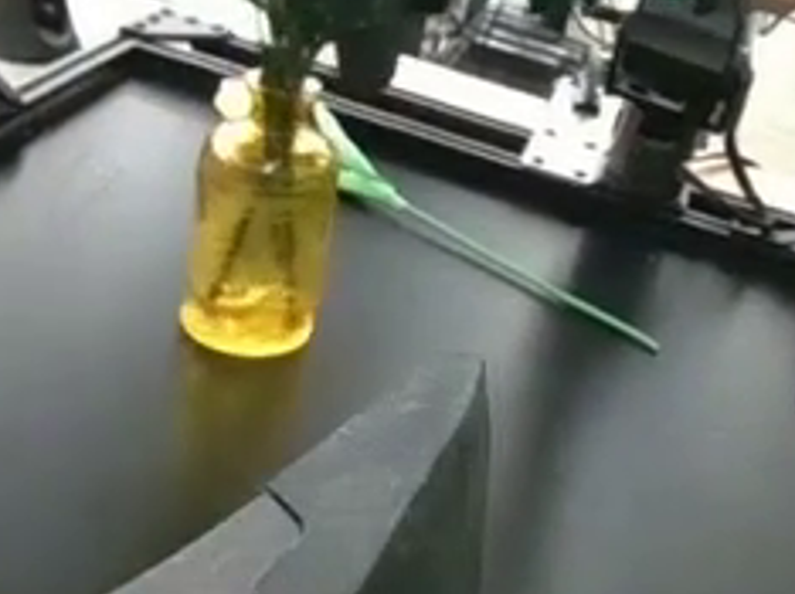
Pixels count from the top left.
The real width of the yellow vase near column 263, row 225 is roughly 5.8 cm.
The yellow vase near column 263, row 225 sits 48.5 cm from the camera.
